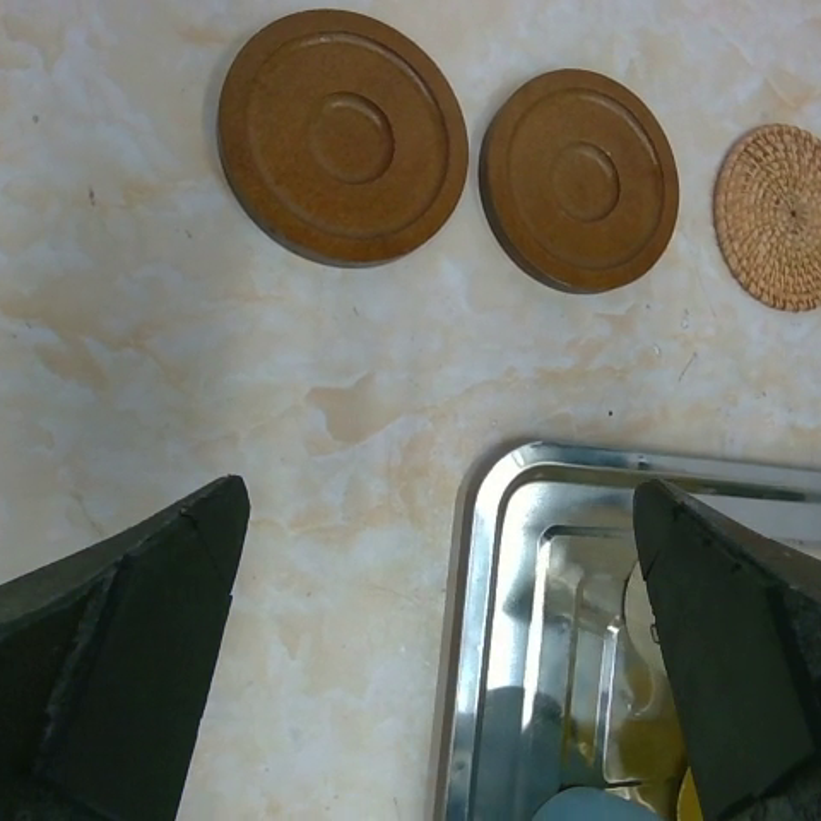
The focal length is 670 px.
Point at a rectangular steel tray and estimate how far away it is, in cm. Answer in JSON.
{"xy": [551, 702], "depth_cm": 32.8}
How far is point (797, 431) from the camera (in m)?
0.386
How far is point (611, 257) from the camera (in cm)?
33.3
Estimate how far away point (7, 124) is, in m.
0.253
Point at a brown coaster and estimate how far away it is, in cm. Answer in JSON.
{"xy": [342, 127], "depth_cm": 29.0}
